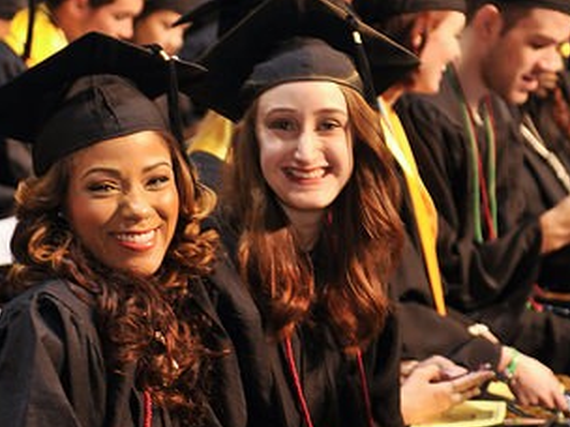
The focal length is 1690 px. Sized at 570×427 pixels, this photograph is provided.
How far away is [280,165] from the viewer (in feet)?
10.6

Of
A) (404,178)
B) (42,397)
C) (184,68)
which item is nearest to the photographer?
(42,397)

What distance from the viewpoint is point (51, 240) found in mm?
2797

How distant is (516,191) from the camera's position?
15.9ft

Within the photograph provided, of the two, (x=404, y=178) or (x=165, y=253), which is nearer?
(x=165, y=253)

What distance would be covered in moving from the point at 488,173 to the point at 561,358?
551 millimetres

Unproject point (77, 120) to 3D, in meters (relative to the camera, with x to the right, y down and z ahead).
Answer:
(-0.35, -0.16, 2.83)

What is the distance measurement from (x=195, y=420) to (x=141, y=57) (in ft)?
2.07

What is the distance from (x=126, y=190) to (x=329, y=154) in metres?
0.55

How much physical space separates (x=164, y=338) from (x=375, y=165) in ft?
2.39

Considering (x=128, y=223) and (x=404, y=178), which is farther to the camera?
(x=404, y=178)

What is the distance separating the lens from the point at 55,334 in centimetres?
260

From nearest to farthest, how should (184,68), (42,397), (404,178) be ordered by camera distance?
(42,397), (184,68), (404,178)

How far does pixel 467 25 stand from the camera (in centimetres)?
491

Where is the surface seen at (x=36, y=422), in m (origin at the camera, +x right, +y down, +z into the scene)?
(-0.37, 0.31, 2.50)

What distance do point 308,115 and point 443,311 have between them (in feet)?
3.75

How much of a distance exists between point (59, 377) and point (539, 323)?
2256mm

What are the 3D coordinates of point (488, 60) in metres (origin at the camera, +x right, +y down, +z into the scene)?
(0.59, -0.44, 4.86)

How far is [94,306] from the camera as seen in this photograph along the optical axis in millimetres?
2709

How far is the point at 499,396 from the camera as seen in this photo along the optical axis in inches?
158

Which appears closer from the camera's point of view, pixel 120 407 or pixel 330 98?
pixel 120 407

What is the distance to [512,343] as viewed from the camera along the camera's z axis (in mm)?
4524

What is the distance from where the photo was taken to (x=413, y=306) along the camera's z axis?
4.05 metres
